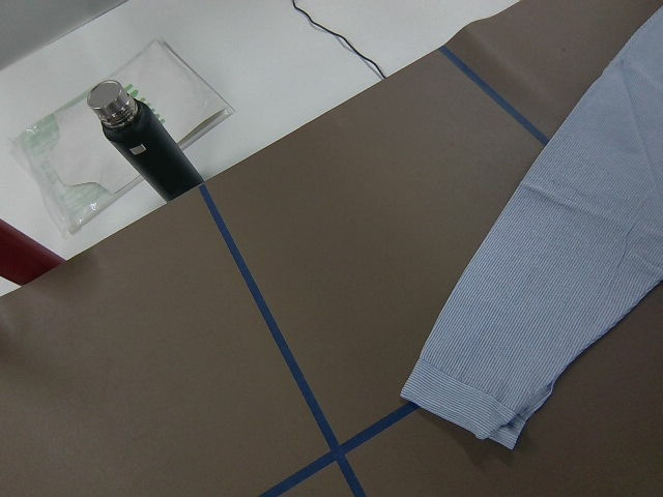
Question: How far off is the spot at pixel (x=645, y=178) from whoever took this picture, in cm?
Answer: Close to 54.6 centimeters.

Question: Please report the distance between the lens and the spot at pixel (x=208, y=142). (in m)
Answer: The depth is 0.839 meters.

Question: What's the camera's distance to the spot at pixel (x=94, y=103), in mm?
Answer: Its depth is about 612 millimeters.

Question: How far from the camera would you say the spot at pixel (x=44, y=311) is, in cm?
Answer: The camera is 62.4 centimeters from the spot at pixel (x=44, y=311).

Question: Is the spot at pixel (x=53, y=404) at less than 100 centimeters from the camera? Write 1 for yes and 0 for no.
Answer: 1

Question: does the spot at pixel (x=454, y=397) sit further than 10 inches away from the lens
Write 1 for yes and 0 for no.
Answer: 1

